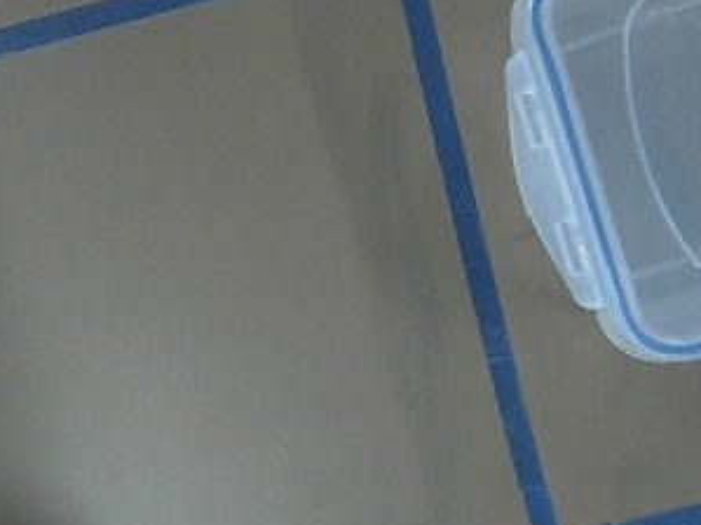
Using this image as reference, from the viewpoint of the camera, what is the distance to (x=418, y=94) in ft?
1.336

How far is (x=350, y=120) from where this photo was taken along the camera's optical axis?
408 millimetres

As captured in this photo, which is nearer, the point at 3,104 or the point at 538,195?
the point at 538,195

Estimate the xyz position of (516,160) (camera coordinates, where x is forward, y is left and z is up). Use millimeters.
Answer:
(400, -61, 37)

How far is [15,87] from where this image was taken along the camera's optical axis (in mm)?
411

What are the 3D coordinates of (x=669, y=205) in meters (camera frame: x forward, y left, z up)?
(0.402, -0.117, 0.021)

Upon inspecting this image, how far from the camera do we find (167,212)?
412 mm

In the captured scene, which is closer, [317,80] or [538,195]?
[538,195]

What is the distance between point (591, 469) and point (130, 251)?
193 mm

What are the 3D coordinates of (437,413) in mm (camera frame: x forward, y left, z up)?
(412, -33, -57)

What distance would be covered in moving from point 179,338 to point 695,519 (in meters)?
0.207

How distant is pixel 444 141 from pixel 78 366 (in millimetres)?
163

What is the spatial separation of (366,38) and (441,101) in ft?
0.119

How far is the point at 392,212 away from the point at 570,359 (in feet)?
0.285

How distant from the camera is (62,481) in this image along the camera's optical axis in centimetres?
41.8

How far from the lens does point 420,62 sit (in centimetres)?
40.7

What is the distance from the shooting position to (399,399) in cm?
41.3

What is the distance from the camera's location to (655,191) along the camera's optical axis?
0.401 m

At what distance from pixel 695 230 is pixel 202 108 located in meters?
0.187

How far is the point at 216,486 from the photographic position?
0.416 meters
